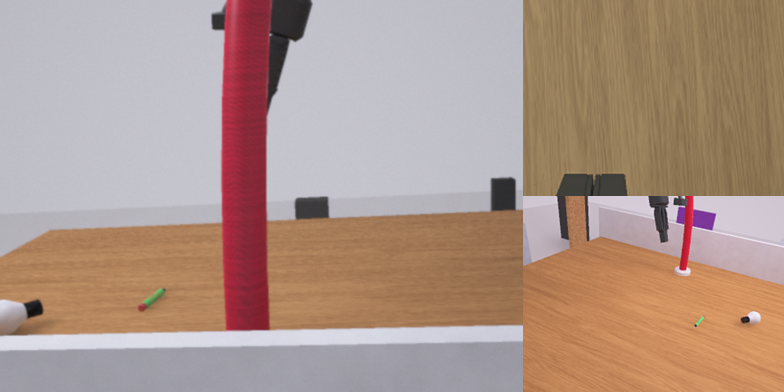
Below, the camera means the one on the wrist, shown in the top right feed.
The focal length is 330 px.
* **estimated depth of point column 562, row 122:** 40.5 cm.
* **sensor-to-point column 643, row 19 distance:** 43.2 cm.
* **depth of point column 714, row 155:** 45.2 cm.
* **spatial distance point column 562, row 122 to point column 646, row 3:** 19.0 cm.
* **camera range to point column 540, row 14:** 40.0 cm.
